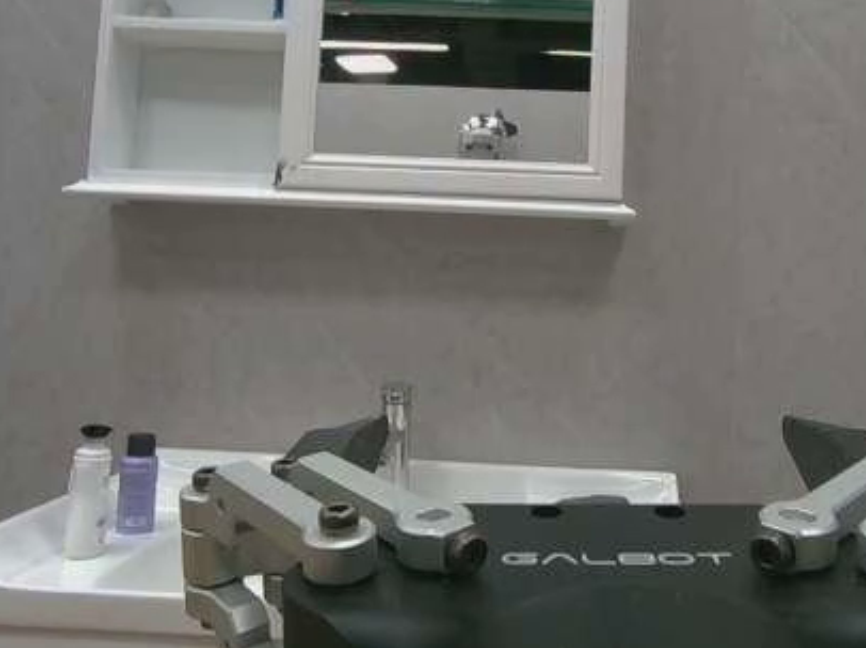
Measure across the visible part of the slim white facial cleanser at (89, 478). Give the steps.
Actual span ≈ 15.0 cm
Opposite edges: (83, 556), (94, 424)
Span in pixels = sqrt((94 - 83)^2 + (556 - 424)^2) = 132 px
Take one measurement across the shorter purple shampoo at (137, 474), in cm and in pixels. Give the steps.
Actual span ≈ 12.0 cm
Opposite edges: (135, 534), (140, 434)
Span in pixels = sqrt((140 - 135)^2 + (534 - 434)^2) = 100 px
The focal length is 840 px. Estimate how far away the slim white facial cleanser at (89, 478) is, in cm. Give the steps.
Depth = focal length * actual span / span in pixels = 840 * 15.0 / 132 = 95.5 cm
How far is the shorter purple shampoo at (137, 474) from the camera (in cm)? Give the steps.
Depth = focal length * actual span / span in pixels = 840 * 12.0 / 100 = 100.8 cm
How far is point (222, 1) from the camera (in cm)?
123.6
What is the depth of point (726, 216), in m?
1.206
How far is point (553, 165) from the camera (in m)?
1.146
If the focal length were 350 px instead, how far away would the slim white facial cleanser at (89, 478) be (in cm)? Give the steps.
Depth = focal length * actual span / span in pixels = 350 * 15.0 / 132 = 39.8 cm
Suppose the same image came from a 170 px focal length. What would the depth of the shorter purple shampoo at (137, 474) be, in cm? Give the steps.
Depth = focal length * actual span / span in pixels = 170 * 12.0 / 100 = 20.4 cm
